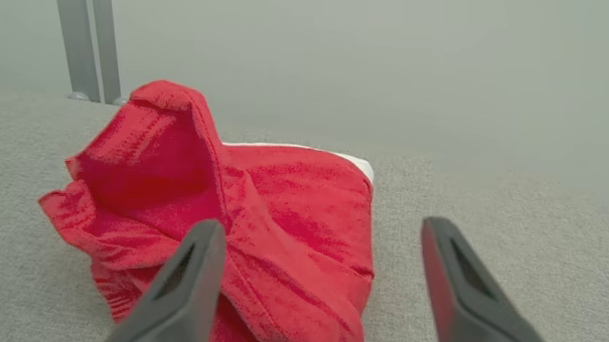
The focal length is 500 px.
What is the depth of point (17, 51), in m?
0.763
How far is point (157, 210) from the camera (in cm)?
24.1
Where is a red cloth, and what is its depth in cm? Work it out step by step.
Pixel: (158, 174)
Opposite edges: (78, 154), (360, 313)
Size in pixels = sqrt((360 - 78)**2 + (313 - 154)**2) = 324 px
Real size ~ 14.8 cm
Depth = focal length * real size / size in pixels = 500 * 14.8 / 324 = 22.8 cm
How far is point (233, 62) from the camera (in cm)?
74.2
